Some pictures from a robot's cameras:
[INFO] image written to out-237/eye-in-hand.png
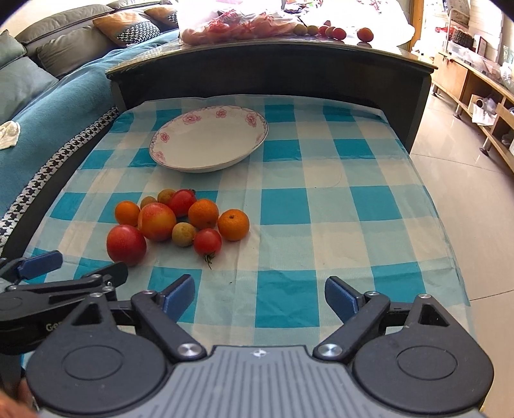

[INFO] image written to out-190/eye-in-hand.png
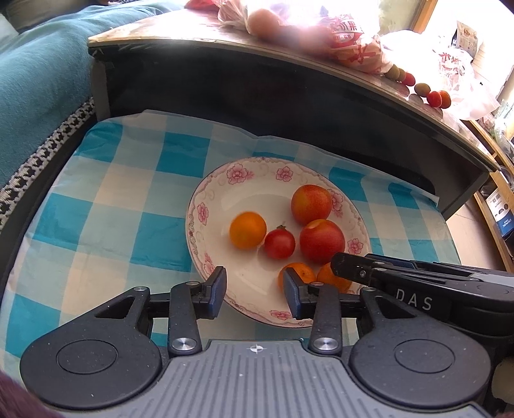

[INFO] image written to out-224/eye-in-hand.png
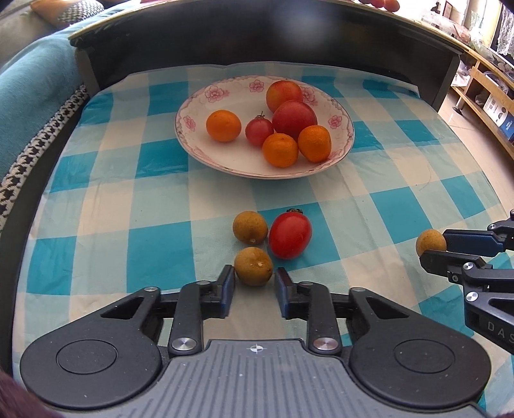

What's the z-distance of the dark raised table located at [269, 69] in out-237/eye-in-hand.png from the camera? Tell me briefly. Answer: The dark raised table located at [269, 69] in out-237/eye-in-hand.png sits about 36.6 cm away.
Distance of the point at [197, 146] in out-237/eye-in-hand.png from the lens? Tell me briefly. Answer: Depth: 36.3 cm.
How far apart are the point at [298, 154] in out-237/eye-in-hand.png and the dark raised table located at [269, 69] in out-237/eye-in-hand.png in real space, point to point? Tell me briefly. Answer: Looks like 18.1 cm.
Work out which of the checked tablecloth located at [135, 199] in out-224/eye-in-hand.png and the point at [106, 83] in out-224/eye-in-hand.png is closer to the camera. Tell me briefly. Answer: The checked tablecloth located at [135, 199] in out-224/eye-in-hand.png, by the look of it.
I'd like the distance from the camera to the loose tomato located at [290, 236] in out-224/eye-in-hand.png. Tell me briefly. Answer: Approximately 16.8 cm.
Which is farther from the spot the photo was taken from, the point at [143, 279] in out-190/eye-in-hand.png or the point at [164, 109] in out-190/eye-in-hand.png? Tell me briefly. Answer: It would be the point at [164, 109] in out-190/eye-in-hand.png.
